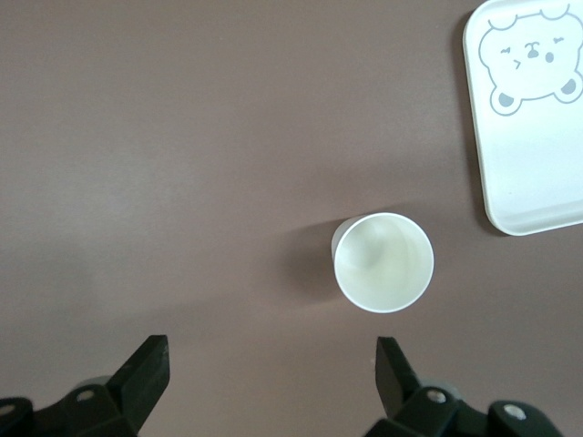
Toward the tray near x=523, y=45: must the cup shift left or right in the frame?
right
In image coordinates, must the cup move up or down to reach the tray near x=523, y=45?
up
